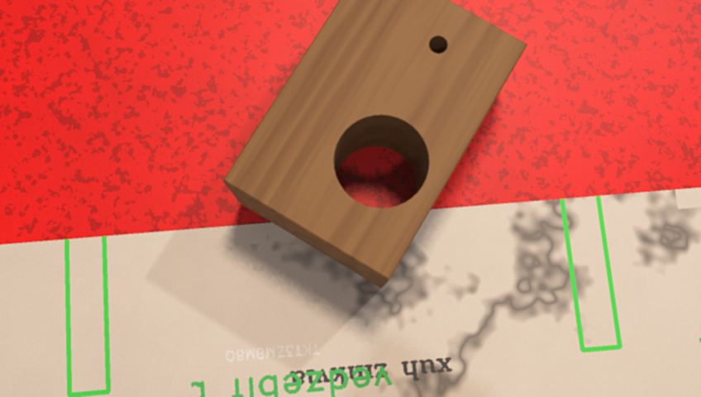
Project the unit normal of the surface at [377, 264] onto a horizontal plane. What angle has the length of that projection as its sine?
roughly 0 degrees
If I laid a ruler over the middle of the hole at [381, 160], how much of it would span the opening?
roughly 3cm
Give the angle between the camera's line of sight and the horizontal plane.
roughly 80 degrees
